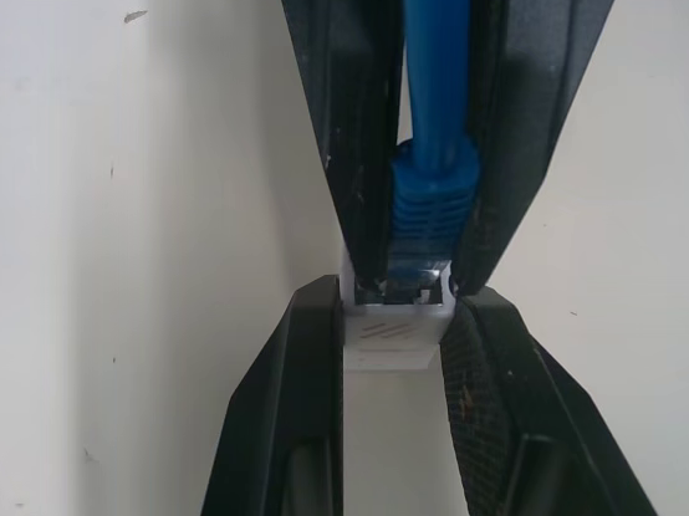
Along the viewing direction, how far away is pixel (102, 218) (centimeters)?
12.2 centimeters.
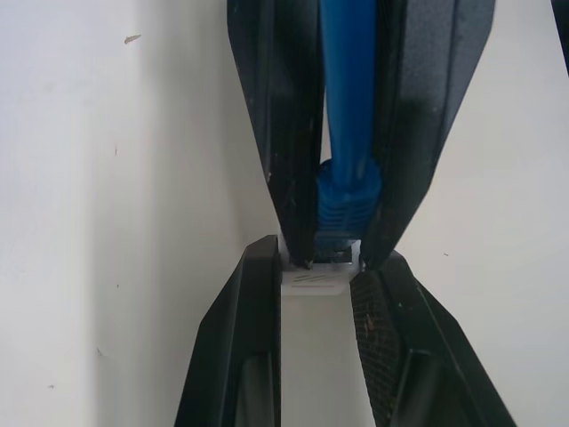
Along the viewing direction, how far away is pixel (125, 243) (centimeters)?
11.4 centimeters.
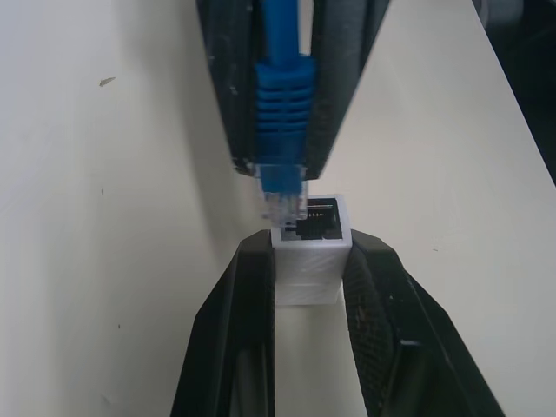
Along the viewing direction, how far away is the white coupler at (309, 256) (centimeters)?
8.7 centimeters.
